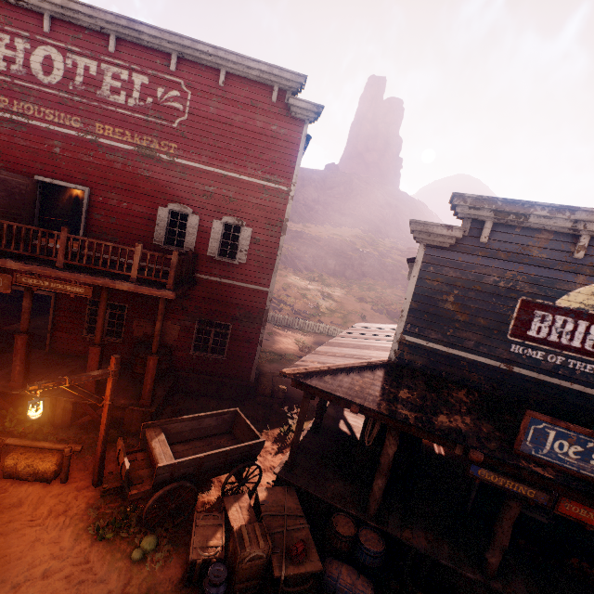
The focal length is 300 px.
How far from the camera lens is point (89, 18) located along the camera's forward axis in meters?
9.69

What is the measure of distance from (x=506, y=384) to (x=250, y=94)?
12300mm

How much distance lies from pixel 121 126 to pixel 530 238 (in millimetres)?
13096

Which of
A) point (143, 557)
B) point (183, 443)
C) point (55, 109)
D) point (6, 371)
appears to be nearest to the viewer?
point (143, 557)

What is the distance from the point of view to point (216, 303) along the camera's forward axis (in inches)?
468

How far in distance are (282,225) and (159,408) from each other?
8024 mm

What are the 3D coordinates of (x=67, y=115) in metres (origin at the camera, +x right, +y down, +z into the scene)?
(-7.90, -6.24, 10.22)

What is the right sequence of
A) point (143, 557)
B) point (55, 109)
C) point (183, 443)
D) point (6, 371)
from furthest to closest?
point (55, 109)
point (6, 371)
point (183, 443)
point (143, 557)

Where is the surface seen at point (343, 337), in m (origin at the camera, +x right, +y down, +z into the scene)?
(1.89, 1.63, 11.98)

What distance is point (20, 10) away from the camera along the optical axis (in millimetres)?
9594

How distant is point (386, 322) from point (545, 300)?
86.1 feet

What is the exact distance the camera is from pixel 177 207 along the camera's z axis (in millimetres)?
11070

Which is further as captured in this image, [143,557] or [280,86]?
[280,86]

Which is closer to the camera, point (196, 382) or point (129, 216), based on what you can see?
point (129, 216)

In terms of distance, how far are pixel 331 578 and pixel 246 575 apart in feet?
5.58

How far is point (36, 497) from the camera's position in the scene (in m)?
6.72

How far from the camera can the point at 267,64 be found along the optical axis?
34.1 feet

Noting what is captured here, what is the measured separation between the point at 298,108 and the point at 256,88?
5.45ft

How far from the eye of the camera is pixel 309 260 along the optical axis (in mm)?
47500

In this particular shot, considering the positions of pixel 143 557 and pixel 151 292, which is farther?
pixel 151 292

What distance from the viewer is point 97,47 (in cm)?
1001

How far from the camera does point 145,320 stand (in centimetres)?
1160

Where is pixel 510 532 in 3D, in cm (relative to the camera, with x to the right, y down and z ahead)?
(426, 471, 594)
